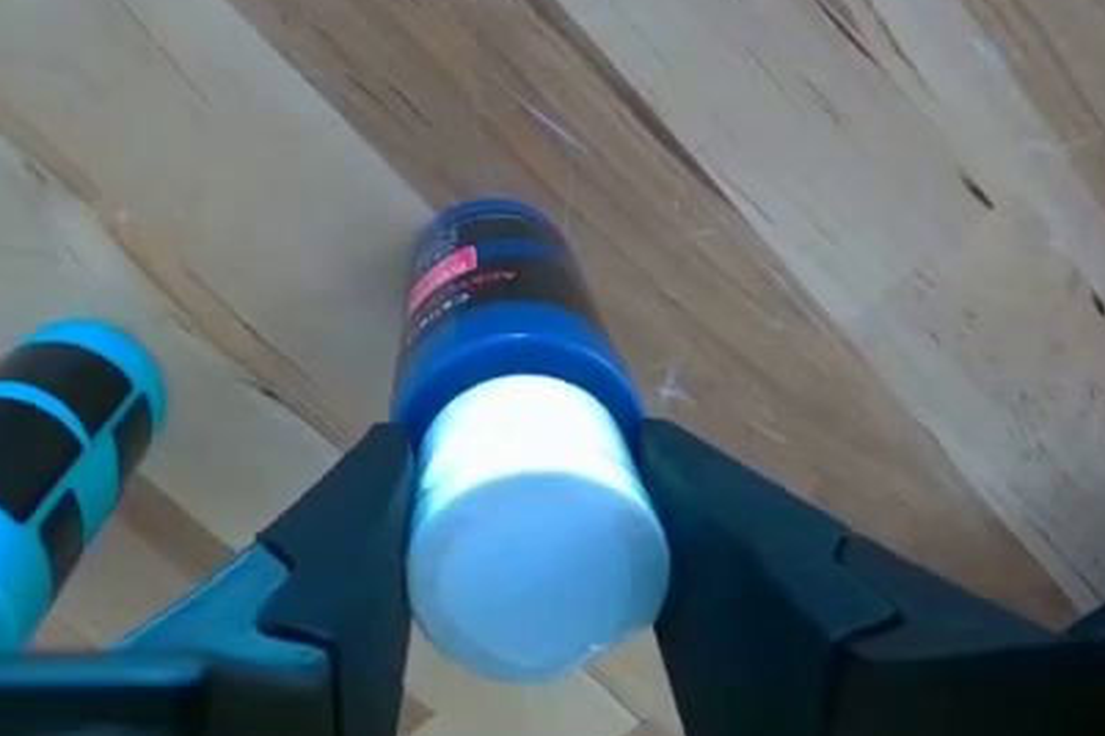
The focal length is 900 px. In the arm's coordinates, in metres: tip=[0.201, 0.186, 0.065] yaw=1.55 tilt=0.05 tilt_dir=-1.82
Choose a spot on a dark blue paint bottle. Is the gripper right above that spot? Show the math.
Dark blue paint bottle: pixel (489, 315)
Spot straight below the gripper: (535, 453)
Error right in the picture ≈ -0.005 m
Error up in the picture ≈ 0.015 m
Picture right, in the arm's axes = (cos(yaw), sin(yaw)) = (cos(1.55), sin(1.55)) = (0.021, 1.000)
Picture up, in the arm's axes = (-sin(yaw), cos(yaw)) = (-1.000, 0.021)
Move = error right × picture right + error up × picture up = -0.005 × (0.021, 1.000) + 0.015 × (-1.000, 0.021) = (-0.015, -0.005) m
Goal = tip + move = (0.201, 0.186) + (-0.015, -0.005) = (0.186, 0.181) m
Distance to move = √((-0.015)² + (-0.005)²) = 0.016 m
Lined up (within 0.02 m)? 0.016 < 0.02, so yes
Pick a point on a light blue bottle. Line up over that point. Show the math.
Light blue bottle: pixel (4, 481)
Spot straight below the gripper: (535, 453)
Error right in the picture ≈ -0.077 m
Error up in the picture ≈ -0.015 m
Picture right, in the arm's axes = (cos(yaw), sin(yaw)) = (cos(1.55), sin(1.55)) = (0.021, 1.000)
Picture up, in the arm's axes = (-sin(yaw), cos(yaw)) = (-1.000, 0.021)
Move = error right × picture right + error up × picture up = -0.077 × (0.021, 1.000) + (-0.015) × (-1.000, 0.021) = (0.013, -0.077) m
Goal = tip + move = (0.201, 0.186) + (0.013, -0.077) = (0.214, 0.109) m
Distance to move = √(0.013² + (-0.077)²) = 0.078 m
Lined up before moving (within 0.02 m)? 0.078 ≥ 0.02, so no
